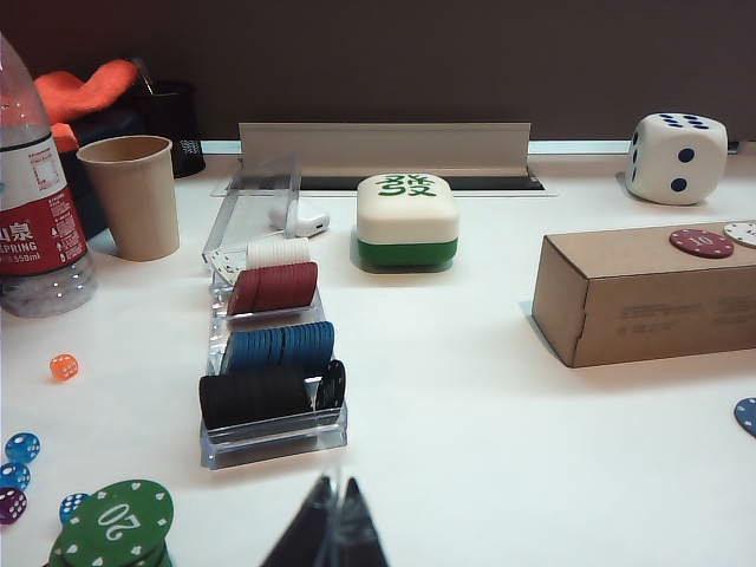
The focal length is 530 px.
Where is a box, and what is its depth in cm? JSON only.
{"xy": [620, 295], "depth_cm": 33.0}
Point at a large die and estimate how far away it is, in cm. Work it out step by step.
Position in the image: (678, 150)
Edges: (670, 203), (683, 113)
Span in the image = sqrt((683 - 670)**2 + (203 - 113)**2) = 91 px
Actual span ~ 10.0 cm
Distance = focal length * actual span / span in the image = 530 * 10.0 / 91 = 58.2 cm
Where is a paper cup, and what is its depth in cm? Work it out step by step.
Position in the image: (130, 171)
Edges: (123, 137), (133, 260)
Span in the image = sqrt((133 - 123)**2 + (260 - 137)**2) = 123 px
Actual span ~ 10.7 cm
Distance = focal length * actual span / span in the image = 530 * 10.7 / 123 = 46.1 cm
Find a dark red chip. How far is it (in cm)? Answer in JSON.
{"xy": [693, 241], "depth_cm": 35.7}
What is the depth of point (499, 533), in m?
0.251
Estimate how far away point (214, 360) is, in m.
0.340
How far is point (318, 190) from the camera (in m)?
0.630
